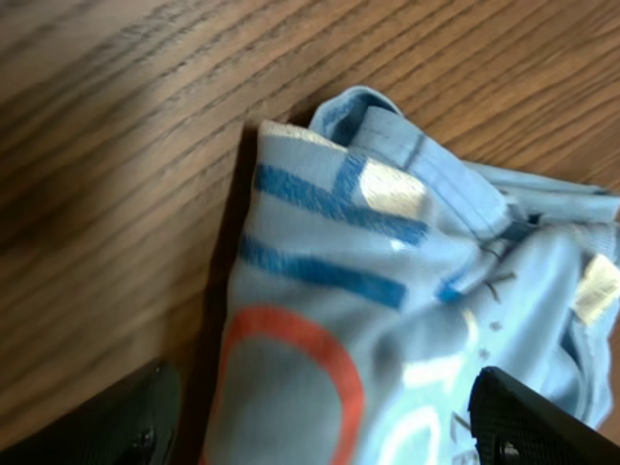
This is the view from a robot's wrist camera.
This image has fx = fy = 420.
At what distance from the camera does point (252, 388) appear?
Close to 12.0 cm.
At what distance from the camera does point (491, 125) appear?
Close to 18.4 cm.
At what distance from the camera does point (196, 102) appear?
Close to 12.9 cm.
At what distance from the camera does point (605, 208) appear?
Close to 20.7 cm.
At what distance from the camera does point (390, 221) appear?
Close to 12.5 cm.
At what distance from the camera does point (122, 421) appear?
Close to 7.7 cm.
